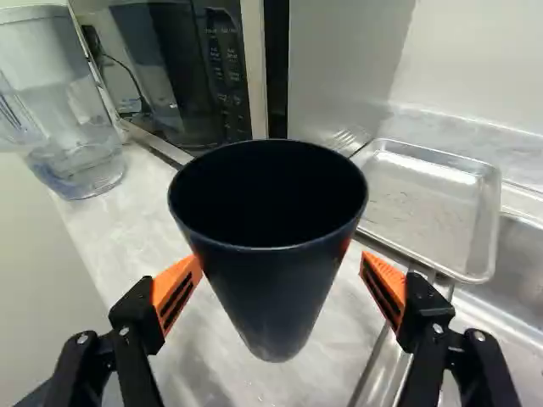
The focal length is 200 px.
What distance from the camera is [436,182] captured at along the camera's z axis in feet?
1.243

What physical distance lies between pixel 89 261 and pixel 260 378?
260 mm

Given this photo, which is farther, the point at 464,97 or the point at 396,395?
the point at 464,97

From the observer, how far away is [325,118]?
264 mm

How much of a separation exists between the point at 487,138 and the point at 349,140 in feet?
0.919

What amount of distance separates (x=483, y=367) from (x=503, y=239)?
1.259 feet

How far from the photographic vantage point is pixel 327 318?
0.666 ft

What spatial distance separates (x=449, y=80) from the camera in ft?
1.285

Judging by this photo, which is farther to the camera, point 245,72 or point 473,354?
point 245,72

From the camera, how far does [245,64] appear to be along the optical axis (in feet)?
0.547

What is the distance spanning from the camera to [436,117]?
1.372ft

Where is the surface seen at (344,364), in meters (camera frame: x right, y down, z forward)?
(0.056, 0.133, 0.174)

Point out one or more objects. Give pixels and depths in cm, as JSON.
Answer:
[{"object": "shallow metal tray", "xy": [428, 203], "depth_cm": 33.2}, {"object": "dark blue tapered cup", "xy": [270, 288], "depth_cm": 7.6}]

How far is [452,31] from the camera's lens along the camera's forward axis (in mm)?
354

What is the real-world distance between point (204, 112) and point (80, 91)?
0.224 m

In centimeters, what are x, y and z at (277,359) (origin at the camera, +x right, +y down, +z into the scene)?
(-0.2, 12.2, 16.5)

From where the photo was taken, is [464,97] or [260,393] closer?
[260,393]

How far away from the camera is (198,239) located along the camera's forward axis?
2.59 inches
